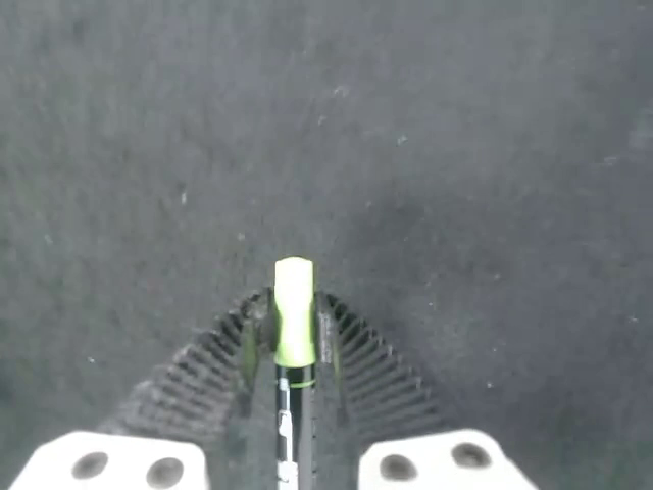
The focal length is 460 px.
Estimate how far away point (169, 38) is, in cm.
14.1
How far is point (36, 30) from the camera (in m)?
0.140
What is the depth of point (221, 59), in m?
0.142
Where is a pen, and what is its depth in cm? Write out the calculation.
Pixel: (294, 338)
Edge pixels: (277, 373), (314, 373)
Size in pixels = 314 - 277 = 37 px
Real size: about 1.0 cm
Distance = focal length * real size / size in pixels = 460 * 1.0 / 37 = 12.4 cm
